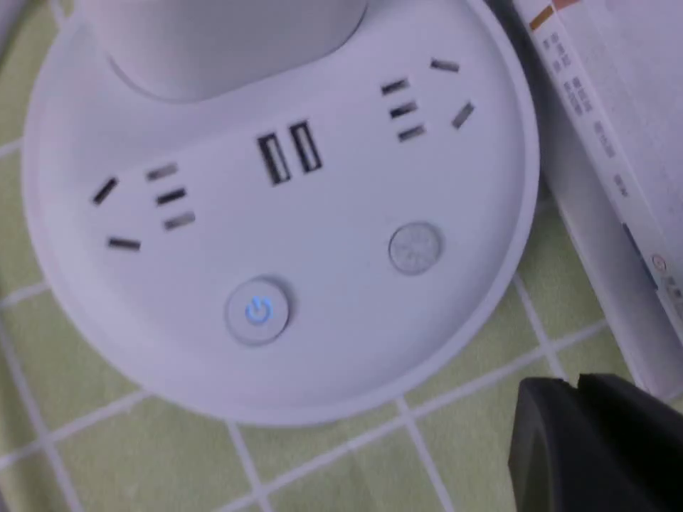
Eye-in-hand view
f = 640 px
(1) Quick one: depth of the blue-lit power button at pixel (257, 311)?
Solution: Looks like 15.6 centimeters.
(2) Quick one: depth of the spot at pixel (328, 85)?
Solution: Looks like 16.5 centimeters.
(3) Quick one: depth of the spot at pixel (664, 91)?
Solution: Looks like 17.0 centimeters.
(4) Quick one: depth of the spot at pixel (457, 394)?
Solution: Looks like 19.1 centimeters.
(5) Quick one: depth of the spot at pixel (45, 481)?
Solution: Looks like 17.7 centimeters.
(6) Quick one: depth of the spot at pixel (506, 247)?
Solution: Looks like 16.9 centimeters.
